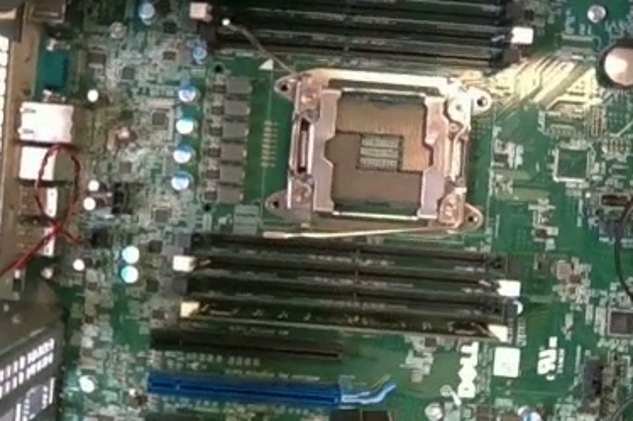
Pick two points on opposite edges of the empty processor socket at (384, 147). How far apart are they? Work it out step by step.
Real size: about 8.3 cm
Edge pixels: (289, 143), (466, 152)
Size in pixels = sqrt((466 - 289)^2 + (152 - 143)^2) = 177 px
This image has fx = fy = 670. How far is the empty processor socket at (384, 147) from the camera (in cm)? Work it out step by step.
Depth = focal length * real size / size in pixels = 670 * 8.3 / 177 = 31.4 cm
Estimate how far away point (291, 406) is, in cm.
31.5
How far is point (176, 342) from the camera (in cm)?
30.6
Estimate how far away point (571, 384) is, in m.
0.312
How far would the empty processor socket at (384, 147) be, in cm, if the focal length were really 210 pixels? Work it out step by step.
Depth = focal length * real size / size in pixels = 210 * 8.3 / 177 = 9.8 cm
